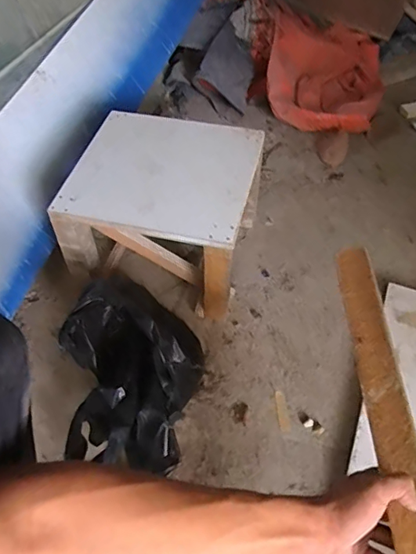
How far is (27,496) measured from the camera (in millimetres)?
292

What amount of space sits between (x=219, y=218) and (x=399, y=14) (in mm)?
1041

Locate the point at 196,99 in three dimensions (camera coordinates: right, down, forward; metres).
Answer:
(-0.030, -0.489, 1.199)

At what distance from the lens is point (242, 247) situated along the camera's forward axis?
891 mm

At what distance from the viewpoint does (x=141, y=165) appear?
703mm

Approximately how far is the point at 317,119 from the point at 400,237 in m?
0.368

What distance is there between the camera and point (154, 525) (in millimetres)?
334

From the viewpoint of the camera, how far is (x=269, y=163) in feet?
3.433

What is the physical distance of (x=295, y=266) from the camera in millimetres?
873

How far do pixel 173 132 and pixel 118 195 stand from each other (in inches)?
5.97

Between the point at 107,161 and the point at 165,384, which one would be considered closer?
the point at 165,384

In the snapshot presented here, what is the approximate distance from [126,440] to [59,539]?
1.009ft

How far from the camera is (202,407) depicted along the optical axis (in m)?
0.706

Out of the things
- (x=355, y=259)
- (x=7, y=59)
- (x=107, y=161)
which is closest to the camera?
(x=355, y=259)

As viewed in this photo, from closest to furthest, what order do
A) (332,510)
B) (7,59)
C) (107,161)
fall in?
(332,510), (107,161), (7,59)

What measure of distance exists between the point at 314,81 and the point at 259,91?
145 millimetres

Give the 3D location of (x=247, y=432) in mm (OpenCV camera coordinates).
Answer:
(58, 232, 683)

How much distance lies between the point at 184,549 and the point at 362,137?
1.014 meters

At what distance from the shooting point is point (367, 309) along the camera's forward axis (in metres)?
0.534

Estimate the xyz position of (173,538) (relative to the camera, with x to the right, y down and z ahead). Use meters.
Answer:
(-0.026, 0.194, 0.340)

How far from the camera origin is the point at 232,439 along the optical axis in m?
0.677

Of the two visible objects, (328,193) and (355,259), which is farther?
(328,193)

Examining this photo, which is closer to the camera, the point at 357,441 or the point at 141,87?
the point at 357,441
